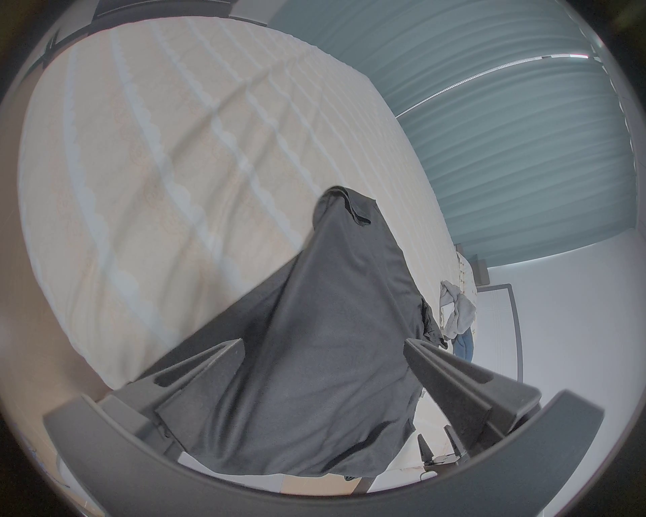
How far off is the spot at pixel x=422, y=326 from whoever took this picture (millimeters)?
383 mm
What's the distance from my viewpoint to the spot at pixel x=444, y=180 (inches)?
47.5 in
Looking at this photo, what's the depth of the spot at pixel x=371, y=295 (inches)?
10.2 in
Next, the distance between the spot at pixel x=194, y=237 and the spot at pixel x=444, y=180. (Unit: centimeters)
169.5 cm
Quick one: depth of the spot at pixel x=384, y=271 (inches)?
11.8 in
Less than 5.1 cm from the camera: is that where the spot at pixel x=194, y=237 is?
No
